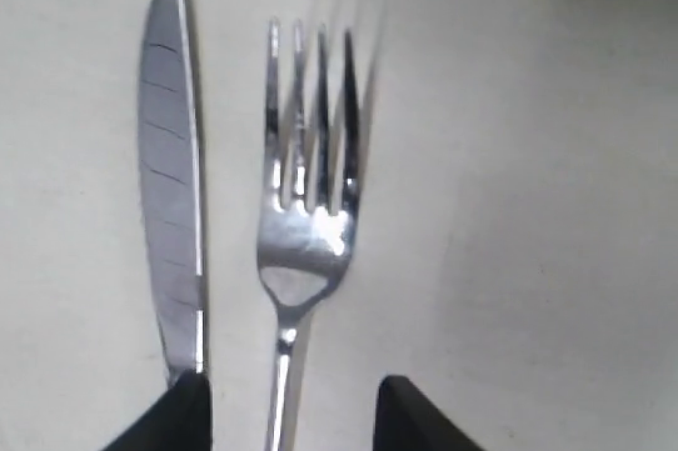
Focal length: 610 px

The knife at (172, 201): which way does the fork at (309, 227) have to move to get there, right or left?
Left.
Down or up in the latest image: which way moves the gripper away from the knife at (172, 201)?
Down.
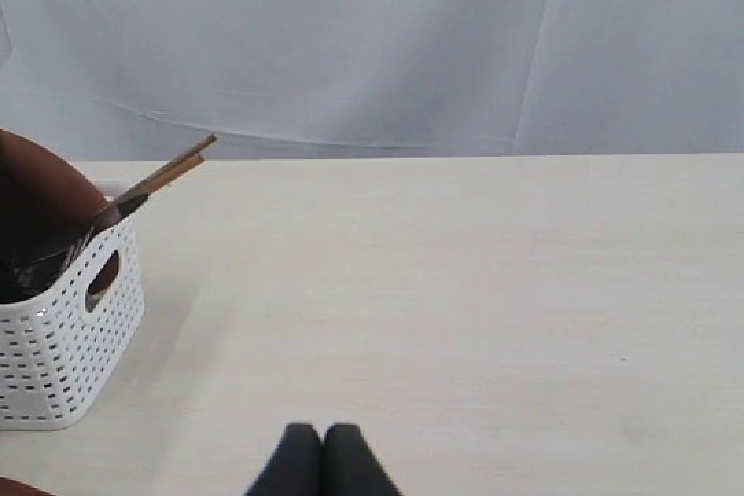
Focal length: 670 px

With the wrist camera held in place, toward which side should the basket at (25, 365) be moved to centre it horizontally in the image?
Right.
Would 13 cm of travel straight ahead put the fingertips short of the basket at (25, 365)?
Yes.
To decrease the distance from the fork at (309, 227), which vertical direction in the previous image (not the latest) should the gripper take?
Up.
